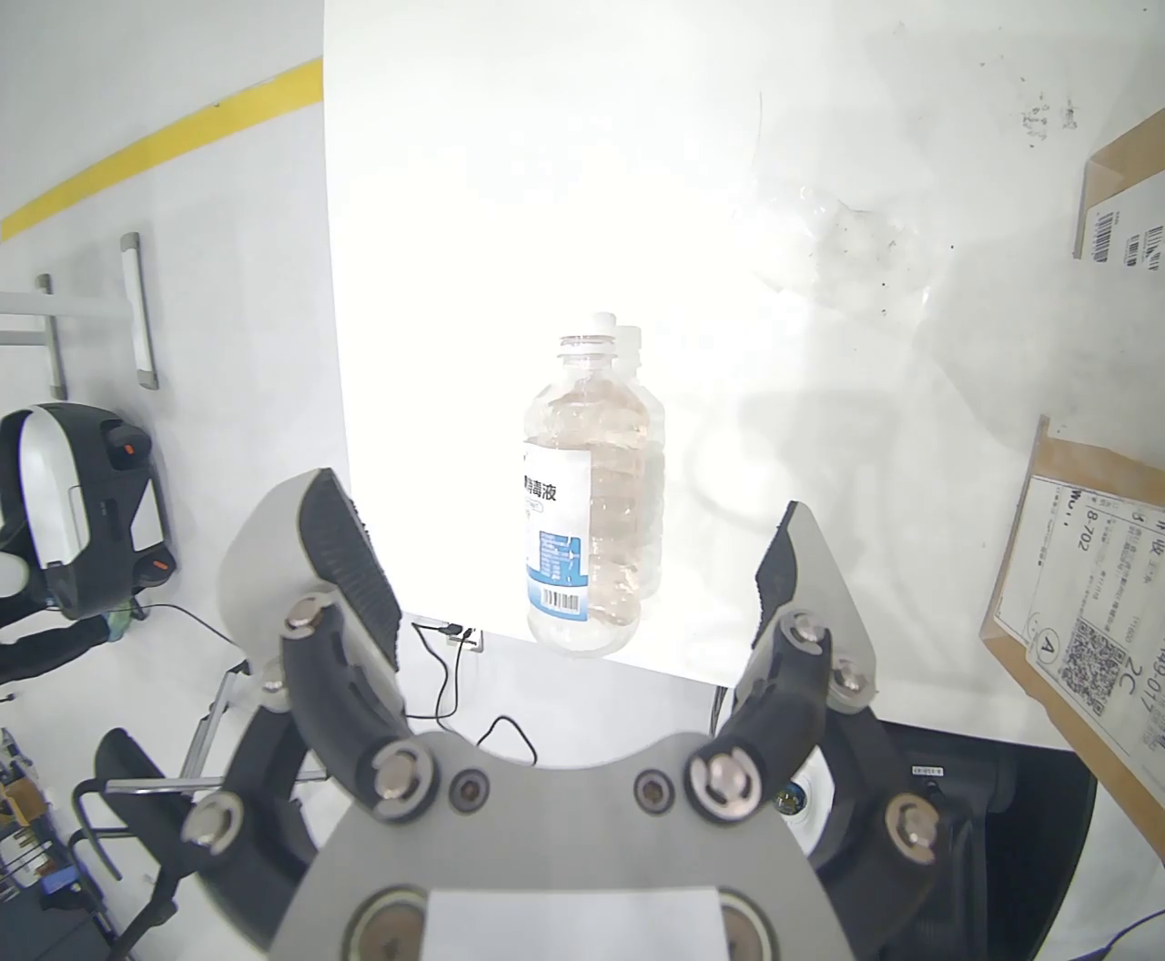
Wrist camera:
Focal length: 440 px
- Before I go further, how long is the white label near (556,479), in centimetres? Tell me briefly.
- The longest visible dimension of the white label near (556,479) is 8.7 centimetres.
